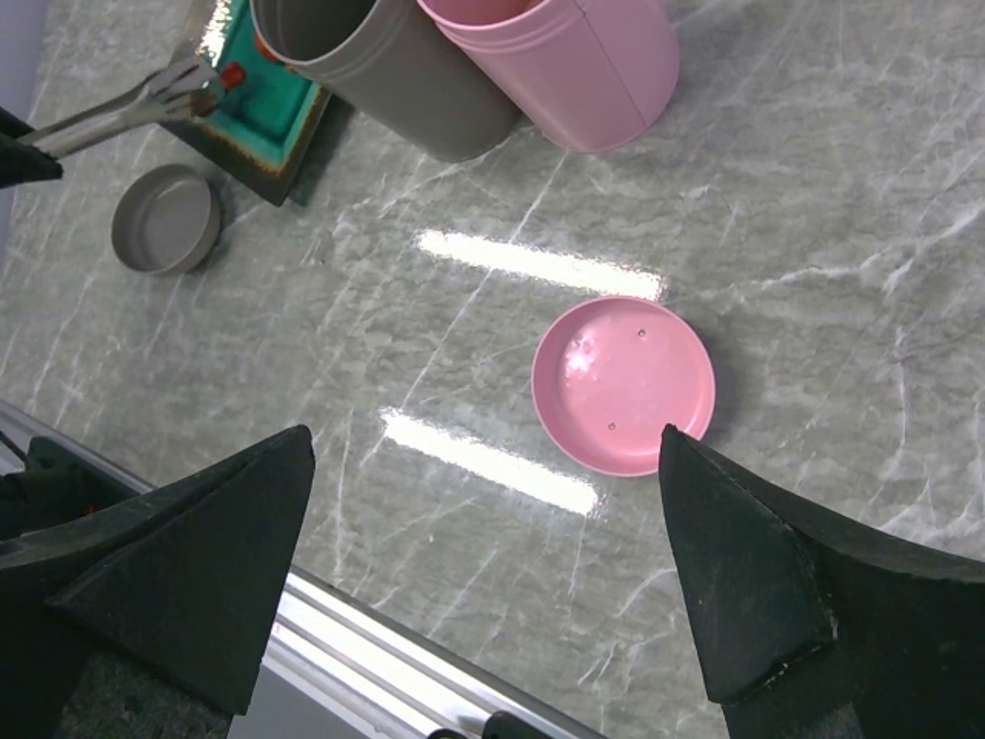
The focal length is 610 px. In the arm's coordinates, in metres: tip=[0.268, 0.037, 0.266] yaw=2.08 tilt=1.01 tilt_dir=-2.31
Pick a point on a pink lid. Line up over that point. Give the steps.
Pink lid: pixel (622, 373)
Spot straight below the gripper: (682, 417)
Offset right in the image ≈ -0.035 m
Offset up in the image ≈ 0.028 m
Image right, in the arm's axes = (cos(yaw), sin(yaw)) = (cos(2.08), sin(2.08)) = (-0.487, 0.873)
Image up, in the arm's axes = (-sin(yaw), cos(yaw)) = (-0.873, -0.487)
Move = offset right · image right + offset up · image up = -0.035 · (-0.487, 0.873) + 0.028 · (-0.873, -0.487) = (-0.007, -0.044) m
Goal = tip + move = (0.268, 0.037) + (-0.007, -0.044) = (0.261, -0.007) m
Length of the move = √((-0.007)² + (-0.044)²) = 0.045 m
Already lined up (within 0.02 m)? 0.045 ≥ 0.02, so no
